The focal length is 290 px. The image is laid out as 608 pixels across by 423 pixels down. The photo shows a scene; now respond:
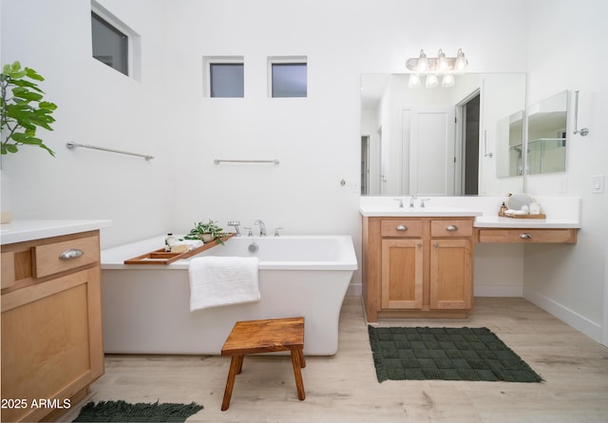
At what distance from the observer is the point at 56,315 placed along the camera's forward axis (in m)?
1.14

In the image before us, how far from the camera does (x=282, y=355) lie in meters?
1.76

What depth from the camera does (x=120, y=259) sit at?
1789 millimetres

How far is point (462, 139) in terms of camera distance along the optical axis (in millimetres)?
2707

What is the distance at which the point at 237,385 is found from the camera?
150cm

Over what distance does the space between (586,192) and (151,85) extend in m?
3.48

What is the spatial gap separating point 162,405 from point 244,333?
1.57 ft

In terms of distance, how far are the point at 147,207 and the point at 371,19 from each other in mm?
2608

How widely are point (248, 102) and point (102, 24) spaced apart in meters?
1.18

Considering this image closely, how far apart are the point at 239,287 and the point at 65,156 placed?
1.29 m

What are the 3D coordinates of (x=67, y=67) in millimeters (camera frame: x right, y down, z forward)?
(-1394, -853, 1694)

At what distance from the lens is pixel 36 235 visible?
3.41ft

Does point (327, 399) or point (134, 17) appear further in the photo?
point (134, 17)

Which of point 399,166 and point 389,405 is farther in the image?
point 399,166

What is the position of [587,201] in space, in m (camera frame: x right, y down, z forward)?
(1.99, -0.07, 2.01)

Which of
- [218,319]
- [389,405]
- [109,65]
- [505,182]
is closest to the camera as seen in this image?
[389,405]

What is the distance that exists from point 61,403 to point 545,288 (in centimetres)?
329

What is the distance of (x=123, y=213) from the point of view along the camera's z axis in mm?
2174

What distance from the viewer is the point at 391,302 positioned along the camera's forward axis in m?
2.17

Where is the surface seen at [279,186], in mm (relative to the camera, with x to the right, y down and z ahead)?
(-233, -238, 2762)

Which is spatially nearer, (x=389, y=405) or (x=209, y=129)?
(x=389, y=405)

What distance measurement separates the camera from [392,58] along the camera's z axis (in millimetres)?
2660

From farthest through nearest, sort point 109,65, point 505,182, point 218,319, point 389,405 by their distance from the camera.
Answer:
point 505,182
point 109,65
point 218,319
point 389,405
